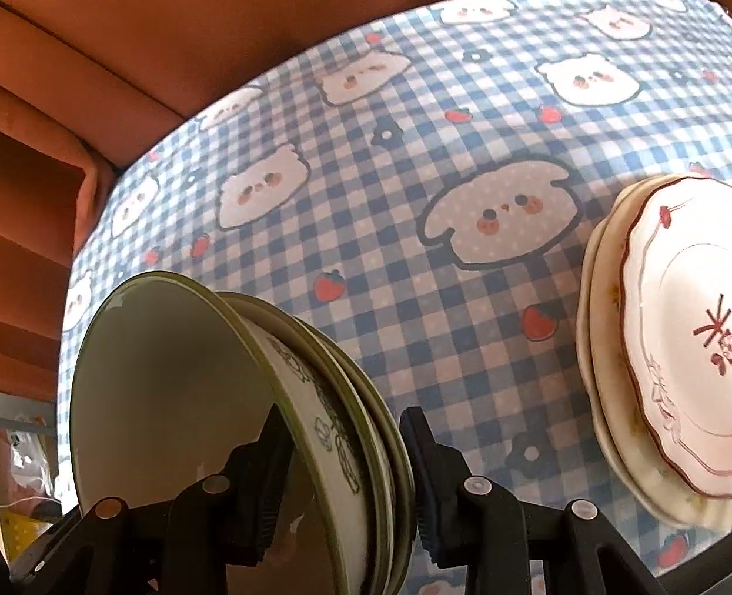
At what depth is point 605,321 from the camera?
14.4 centimetres

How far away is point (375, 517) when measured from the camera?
7.4 centimetres

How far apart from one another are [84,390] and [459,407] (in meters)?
0.186

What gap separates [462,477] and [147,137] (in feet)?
1.783

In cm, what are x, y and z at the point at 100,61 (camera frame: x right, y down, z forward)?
(-30.7, -29.5, 27.5)

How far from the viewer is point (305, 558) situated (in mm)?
100

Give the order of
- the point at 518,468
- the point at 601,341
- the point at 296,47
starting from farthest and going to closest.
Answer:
the point at 296,47 → the point at 518,468 → the point at 601,341

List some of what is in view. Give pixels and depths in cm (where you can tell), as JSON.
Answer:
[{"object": "checked tablecloth", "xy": [407, 217], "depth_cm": 24.9}, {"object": "plates", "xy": [701, 346]}]

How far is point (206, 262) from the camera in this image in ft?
0.993

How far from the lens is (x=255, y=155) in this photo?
33.3 cm

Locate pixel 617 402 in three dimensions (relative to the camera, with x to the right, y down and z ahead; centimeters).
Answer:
(11.5, 4.4, 13.0)

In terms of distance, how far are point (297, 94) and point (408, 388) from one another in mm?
326

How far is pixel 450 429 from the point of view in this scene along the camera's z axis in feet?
0.630

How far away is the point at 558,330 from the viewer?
0.190 metres

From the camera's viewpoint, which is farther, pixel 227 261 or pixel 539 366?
pixel 227 261

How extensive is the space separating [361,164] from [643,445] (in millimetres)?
269

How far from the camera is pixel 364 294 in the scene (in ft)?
0.785

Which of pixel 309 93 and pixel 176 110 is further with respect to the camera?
pixel 176 110
